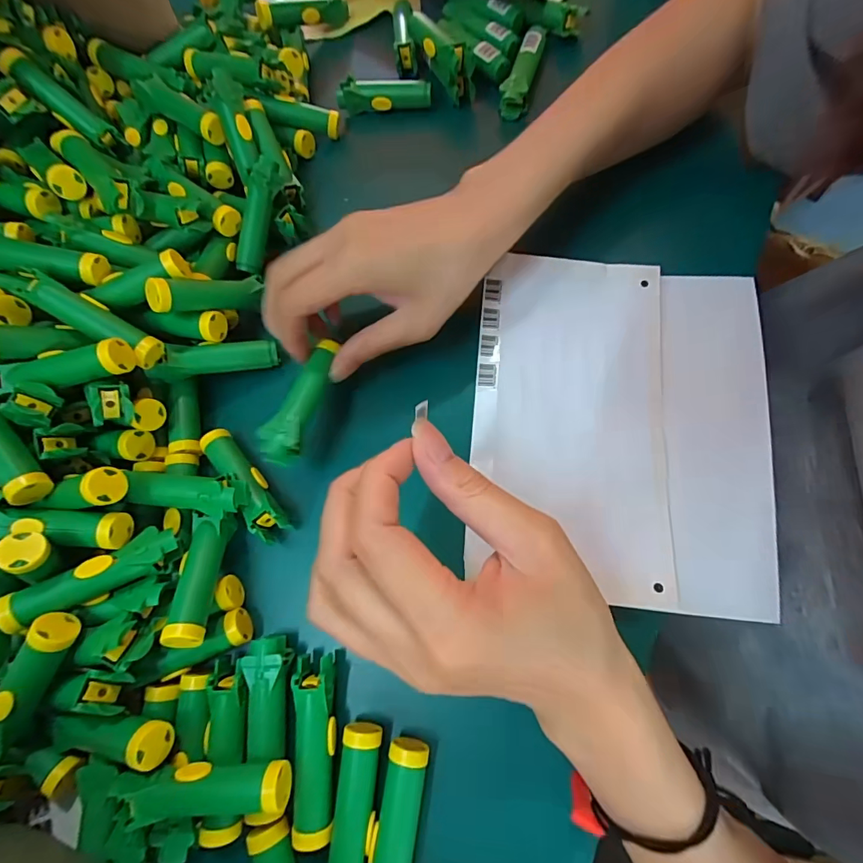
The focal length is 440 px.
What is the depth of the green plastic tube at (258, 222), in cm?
31.4
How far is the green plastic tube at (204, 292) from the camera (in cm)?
28.2
